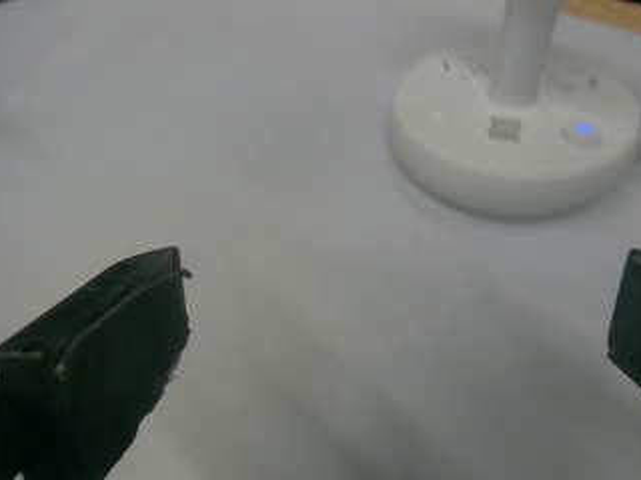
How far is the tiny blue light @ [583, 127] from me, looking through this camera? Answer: 18.2 cm
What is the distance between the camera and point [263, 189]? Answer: 22.5 cm
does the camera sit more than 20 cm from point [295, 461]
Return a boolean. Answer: False
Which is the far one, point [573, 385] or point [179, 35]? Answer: Point [179, 35]
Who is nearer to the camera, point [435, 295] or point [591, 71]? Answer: Point [435, 295]
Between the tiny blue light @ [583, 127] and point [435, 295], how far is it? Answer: 10.0 cm
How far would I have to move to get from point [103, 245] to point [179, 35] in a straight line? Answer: 21.5 cm
